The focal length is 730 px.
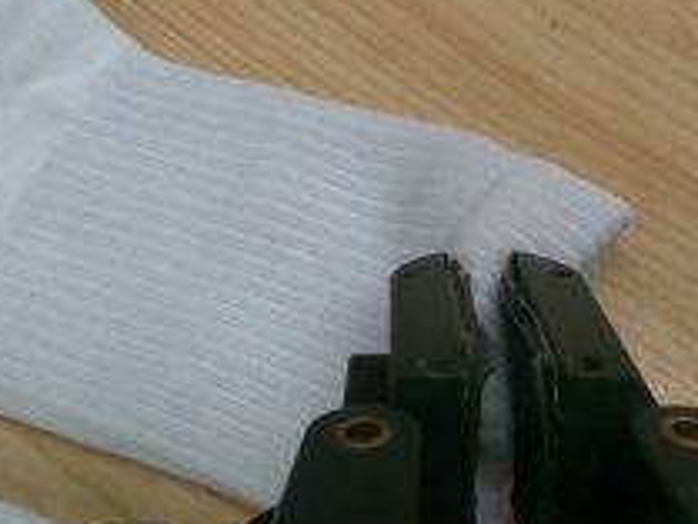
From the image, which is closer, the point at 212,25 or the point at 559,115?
the point at 559,115

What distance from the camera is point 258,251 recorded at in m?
0.114

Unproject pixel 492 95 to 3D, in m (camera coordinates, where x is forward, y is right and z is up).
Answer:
(0.139, 0.028, 0.032)

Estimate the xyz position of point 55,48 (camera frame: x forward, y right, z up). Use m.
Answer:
(0.158, -0.061, 0.045)

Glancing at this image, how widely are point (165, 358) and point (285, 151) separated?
0.134 ft

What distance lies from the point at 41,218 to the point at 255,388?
59mm

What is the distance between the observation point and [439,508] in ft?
0.245

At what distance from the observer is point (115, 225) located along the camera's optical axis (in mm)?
139

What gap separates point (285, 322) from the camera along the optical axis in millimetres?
105

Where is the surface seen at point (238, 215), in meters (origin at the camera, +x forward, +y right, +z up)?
(0.122, -0.018, 0.008)

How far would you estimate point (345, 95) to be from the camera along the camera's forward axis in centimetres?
14.4

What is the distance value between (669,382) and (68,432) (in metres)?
0.099

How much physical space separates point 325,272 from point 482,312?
0.025m

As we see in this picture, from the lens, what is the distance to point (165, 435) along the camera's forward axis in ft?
0.399

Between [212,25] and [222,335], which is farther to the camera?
[212,25]

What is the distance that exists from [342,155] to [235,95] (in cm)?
3.7

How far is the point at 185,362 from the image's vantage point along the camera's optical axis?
0.413 feet

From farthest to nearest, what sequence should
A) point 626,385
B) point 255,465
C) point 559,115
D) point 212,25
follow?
point 212,25, point 559,115, point 255,465, point 626,385

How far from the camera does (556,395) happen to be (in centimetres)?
7.5

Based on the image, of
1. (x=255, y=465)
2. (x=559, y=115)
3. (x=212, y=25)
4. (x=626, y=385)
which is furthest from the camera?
(x=212, y=25)

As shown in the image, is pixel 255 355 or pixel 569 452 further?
pixel 255 355

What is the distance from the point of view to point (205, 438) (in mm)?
120

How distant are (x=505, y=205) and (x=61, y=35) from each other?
10.7 centimetres
